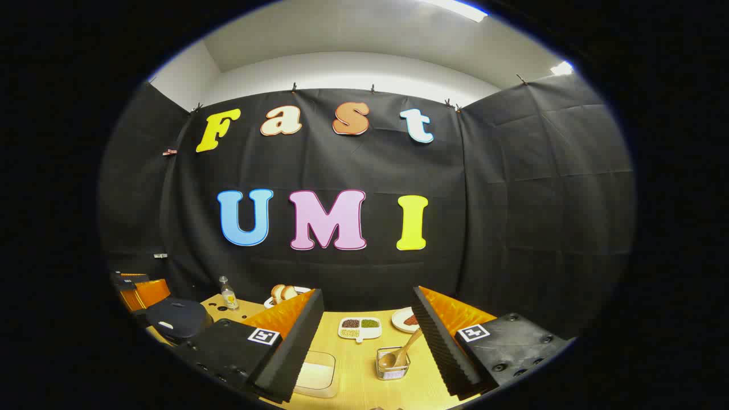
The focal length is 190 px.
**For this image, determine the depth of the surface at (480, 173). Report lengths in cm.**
It's about 98.3cm away.

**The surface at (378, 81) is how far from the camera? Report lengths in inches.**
I'd say 41.0in.

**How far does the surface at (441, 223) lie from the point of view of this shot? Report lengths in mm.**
The surface at (441, 223) sits about 985mm away.

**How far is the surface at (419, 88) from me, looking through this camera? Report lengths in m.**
About 1.149m from the camera.

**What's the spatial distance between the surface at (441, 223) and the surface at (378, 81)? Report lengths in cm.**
Somewhere around 122.2cm.

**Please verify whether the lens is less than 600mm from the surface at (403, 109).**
No.

